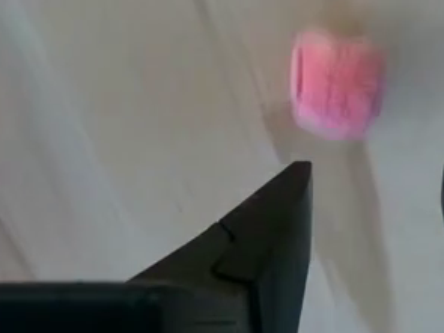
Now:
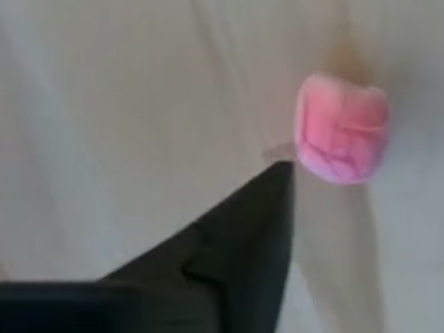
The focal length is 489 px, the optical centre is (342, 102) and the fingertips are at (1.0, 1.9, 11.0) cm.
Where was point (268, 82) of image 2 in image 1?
[261, 38]
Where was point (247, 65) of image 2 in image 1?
[238, 21]
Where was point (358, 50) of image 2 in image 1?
[352, 5]
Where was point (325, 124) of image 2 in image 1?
[319, 75]
